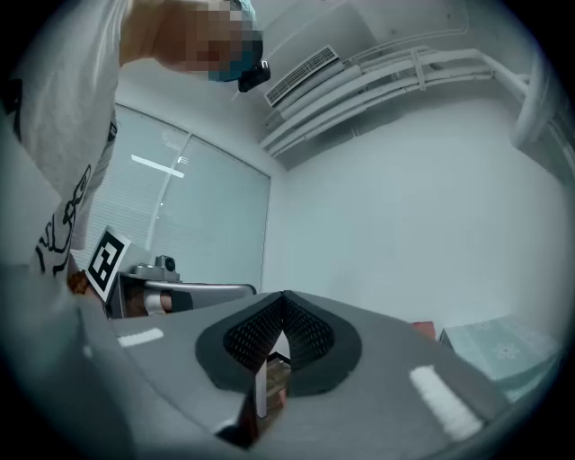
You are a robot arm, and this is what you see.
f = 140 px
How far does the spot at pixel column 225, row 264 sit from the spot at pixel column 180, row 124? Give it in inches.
63.7
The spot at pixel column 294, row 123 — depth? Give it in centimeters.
139.3
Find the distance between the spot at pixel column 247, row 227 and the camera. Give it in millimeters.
1530
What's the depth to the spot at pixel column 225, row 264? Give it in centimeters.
128.3
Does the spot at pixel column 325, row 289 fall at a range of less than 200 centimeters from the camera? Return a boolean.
True
